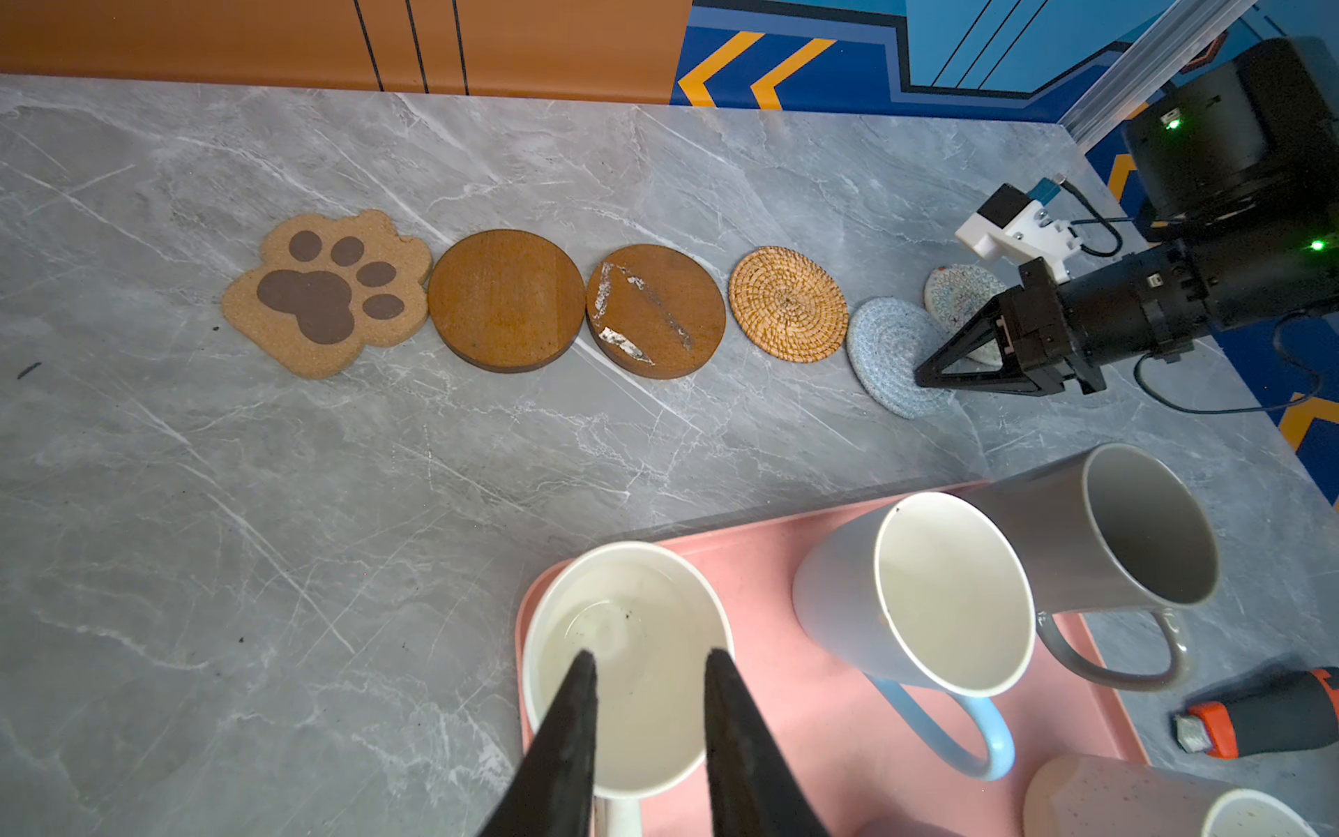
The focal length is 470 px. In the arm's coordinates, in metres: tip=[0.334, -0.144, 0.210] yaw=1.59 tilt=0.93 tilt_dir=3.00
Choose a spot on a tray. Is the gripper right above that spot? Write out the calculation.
Tray: at (797, 724)
Where the gripper would land: (574, 664)
Offset right in the picture ≈ 0.132 m
Offset up in the picture ≈ -0.032 m
Picture right, in the arm's axes = (cos(yaw), sin(yaw)) = (cos(1.59), sin(1.59)) = (-0.019, 1.000)
Picture up, in the arm's axes = (-sin(yaw), cos(yaw)) = (-1.000, -0.019)
Move = offset right × picture right + offset up × picture up = 0.132 × (-0.019, 1.000) + (-0.032) × (-1.000, -0.019) = (0.029, 0.133) m
Goal = tip + move = (0.334, -0.144) + (0.029, 0.133) = (0.363, -0.011) m
Length of the move = √(0.029² + 0.133²) = 0.136 m
Lined up (within 0.02 m)? 0.136 ≥ 0.02, so no
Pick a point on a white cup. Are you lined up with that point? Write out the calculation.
White cup: at (630, 616)
Where the gripper would land: (574, 664)
Offset right in the picture ≈ 0.029 m
Offset up in the picture ≈ 0.023 m
Picture right, in the arm's axes = (cos(yaw), sin(yaw)) = (cos(1.59), sin(1.59)) = (-0.019, 1.000)
Picture up, in the arm's axes = (-sin(yaw), cos(yaw)) = (-1.000, -0.019)
Move = offset right × picture right + offset up × picture up = 0.029 × (-0.019, 1.000) + 0.023 × (-1.000, -0.019) = (-0.024, 0.029) m
Goal = tip + move = (0.334, -0.144) + (-0.024, 0.029) = (0.310, -0.115) m
Length of the move = √((-0.024)² + 0.029²) = 0.038 m
Lined up (within 0.02 m)? 0.038 ≥ 0.02, so no
